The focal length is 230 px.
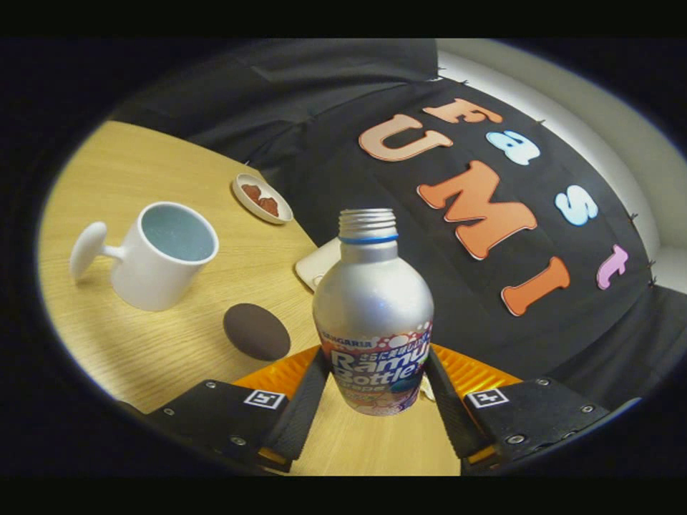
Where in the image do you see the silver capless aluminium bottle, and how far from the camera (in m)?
[373, 315], 0.099 m

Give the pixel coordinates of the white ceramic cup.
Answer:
[160,254]

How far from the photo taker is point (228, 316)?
252mm

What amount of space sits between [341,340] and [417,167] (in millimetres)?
726

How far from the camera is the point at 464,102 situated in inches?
24.72

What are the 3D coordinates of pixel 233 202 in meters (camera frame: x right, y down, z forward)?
(-0.235, -0.135, 0.447)

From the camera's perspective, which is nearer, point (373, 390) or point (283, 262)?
point (373, 390)

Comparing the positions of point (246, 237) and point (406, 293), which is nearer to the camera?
point (406, 293)

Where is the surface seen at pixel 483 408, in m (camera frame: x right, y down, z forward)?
(0.049, 0.063, 0.056)

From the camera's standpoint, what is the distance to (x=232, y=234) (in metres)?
0.376

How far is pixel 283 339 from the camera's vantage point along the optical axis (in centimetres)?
29.8

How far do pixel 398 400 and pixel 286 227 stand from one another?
514 mm

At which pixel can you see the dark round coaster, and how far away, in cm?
[257, 331], 27.0 cm

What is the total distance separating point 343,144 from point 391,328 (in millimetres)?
821

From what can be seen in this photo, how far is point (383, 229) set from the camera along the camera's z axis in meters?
0.104

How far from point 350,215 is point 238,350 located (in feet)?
0.730

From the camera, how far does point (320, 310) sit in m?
0.113

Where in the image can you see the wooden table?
(142, 351)

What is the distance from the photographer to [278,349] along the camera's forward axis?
276 millimetres

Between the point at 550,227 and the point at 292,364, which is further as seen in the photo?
the point at 550,227

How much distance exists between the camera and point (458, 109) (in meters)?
0.639
